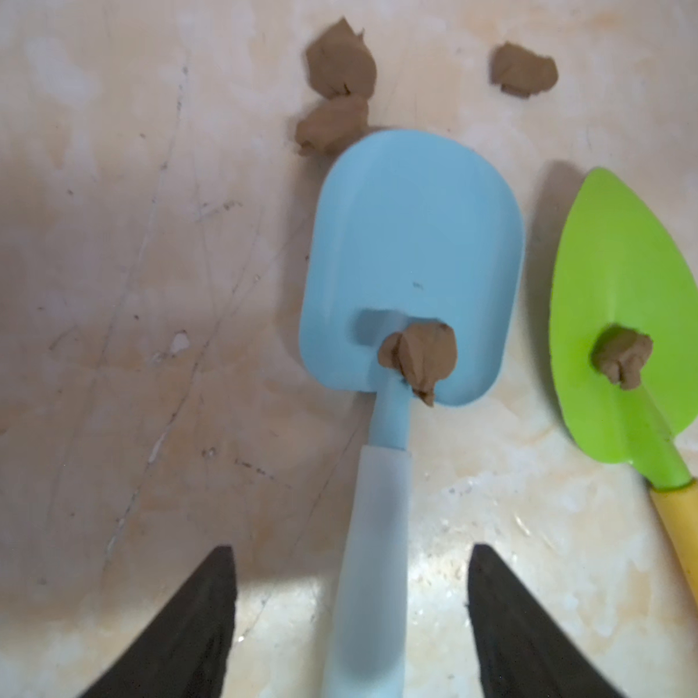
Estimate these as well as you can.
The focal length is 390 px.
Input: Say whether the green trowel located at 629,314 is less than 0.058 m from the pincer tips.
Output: no
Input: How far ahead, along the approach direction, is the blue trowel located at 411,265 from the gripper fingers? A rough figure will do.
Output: 0.07 m ahead.
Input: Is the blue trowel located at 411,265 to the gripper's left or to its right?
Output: Right.
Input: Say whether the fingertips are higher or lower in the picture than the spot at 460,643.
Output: In the picture, the fingertips appear higher than the spot at 460,643.
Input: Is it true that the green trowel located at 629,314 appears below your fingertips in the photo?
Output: No.
